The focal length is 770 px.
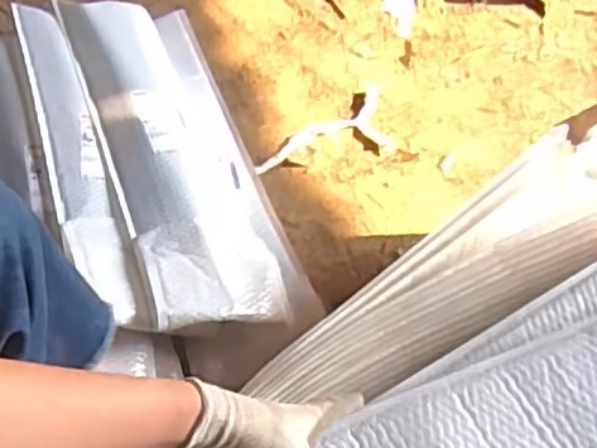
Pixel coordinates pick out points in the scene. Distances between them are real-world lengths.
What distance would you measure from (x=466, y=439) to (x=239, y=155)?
1.811 ft

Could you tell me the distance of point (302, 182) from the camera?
113.7 cm

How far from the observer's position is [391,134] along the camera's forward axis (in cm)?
120.6

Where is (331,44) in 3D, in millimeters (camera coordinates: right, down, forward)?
(52, -303, 1303)

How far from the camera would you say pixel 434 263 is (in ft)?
2.750

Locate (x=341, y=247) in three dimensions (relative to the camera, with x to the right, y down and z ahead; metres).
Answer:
(0.053, 0.031, 1.069)

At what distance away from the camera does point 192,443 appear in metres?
0.529

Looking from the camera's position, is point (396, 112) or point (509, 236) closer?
point (509, 236)

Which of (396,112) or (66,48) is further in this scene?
(396,112)

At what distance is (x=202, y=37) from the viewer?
1.286 metres

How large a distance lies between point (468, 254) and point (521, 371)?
0.176 metres

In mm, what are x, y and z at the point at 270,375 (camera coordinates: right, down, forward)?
(-29, 142, 741)

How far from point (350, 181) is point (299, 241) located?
129 mm

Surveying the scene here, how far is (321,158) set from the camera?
1157 millimetres

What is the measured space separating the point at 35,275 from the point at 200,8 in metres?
0.906

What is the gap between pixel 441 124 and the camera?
4.033 ft

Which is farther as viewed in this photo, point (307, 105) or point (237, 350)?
point (307, 105)

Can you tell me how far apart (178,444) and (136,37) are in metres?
0.791

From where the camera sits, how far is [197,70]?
46.72 inches

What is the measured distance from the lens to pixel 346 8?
135.1cm

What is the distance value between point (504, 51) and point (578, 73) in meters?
0.117

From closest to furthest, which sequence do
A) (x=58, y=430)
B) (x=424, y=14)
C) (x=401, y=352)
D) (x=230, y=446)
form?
(x=58, y=430) < (x=230, y=446) < (x=401, y=352) < (x=424, y=14)

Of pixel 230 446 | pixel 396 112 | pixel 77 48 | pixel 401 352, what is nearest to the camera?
pixel 230 446
